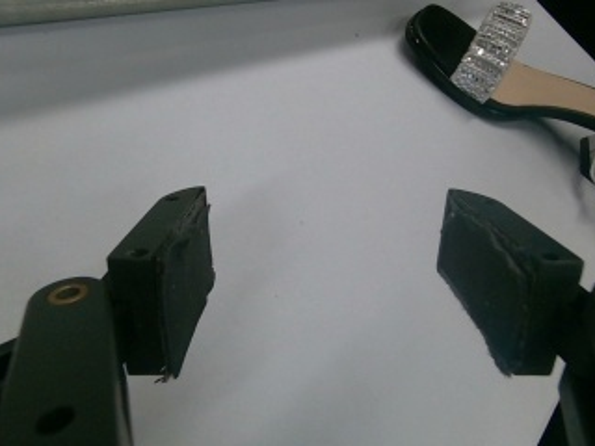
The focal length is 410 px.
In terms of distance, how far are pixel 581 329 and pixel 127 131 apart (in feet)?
0.552

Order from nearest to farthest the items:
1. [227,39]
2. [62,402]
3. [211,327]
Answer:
[62,402], [211,327], [227,39]

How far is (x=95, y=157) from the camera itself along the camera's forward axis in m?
0.159

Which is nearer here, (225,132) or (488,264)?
(488,264)

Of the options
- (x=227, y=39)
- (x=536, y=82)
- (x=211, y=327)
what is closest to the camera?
(x=211, y=327)

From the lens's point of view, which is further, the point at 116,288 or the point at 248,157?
the point at 248,157

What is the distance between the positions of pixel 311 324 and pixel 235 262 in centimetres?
4.0

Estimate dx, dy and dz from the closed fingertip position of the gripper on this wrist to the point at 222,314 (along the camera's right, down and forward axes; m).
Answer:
(-0.034, 0.039, 0.044)

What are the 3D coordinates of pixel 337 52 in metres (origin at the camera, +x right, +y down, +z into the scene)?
(0.026, -0.110, 0.261)

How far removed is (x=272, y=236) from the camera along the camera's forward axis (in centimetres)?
17.7

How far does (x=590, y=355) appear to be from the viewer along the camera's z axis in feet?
0.220

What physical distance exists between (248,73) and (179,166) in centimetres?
7.5

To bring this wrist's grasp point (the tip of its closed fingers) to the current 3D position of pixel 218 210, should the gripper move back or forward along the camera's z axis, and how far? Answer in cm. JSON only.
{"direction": "forward", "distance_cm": 6.4}

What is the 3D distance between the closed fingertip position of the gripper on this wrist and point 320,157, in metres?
0.108

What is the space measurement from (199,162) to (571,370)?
15.1cm

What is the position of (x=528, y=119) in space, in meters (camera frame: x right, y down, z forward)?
(0.193, -0.086, 0.334)

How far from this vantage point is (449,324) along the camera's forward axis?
197 mm

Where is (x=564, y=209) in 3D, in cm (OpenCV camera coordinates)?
(19.7, -1.0, 29.4)

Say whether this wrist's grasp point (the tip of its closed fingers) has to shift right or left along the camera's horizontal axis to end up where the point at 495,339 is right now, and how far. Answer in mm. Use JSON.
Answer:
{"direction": "right", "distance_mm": 37}

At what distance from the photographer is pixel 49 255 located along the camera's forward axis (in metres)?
0.137

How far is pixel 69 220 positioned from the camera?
14.5 centimetres

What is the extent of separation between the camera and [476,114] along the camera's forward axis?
30.1cm

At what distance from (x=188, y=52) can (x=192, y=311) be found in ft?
0.528

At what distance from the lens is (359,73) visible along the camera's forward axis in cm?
26.1

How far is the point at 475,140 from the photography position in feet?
0.933

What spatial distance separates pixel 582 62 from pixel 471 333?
0.432 metres

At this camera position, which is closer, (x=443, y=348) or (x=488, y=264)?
(x=488, y=264)
